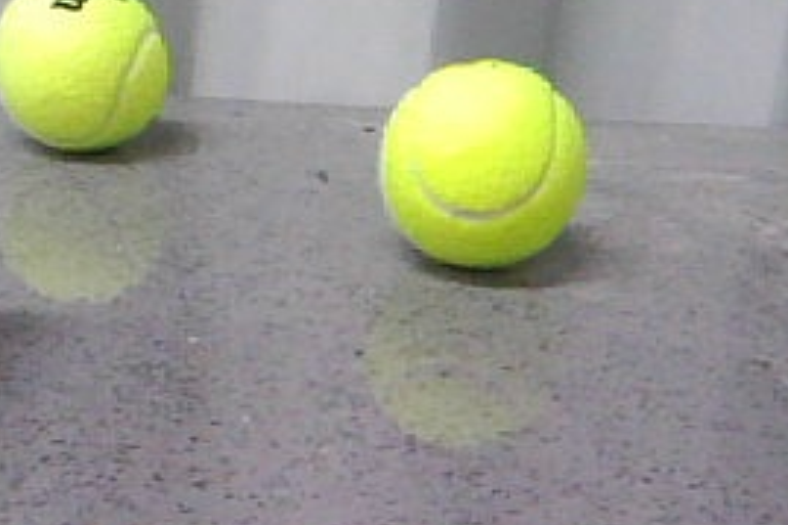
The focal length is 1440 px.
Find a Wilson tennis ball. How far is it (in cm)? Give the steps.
Pixel: (484, 145)
Opposite edges: (484, 60), (484, 268)
Size in the image = 268 − 60 = 208 px
Real size ≈ 6.6 cm
Depth = focal length × real size / size in the image = 1440 × 6.6 / 208 = 45.7 cm
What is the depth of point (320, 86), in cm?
67.0
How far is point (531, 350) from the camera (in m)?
0.421
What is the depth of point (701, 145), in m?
0.643
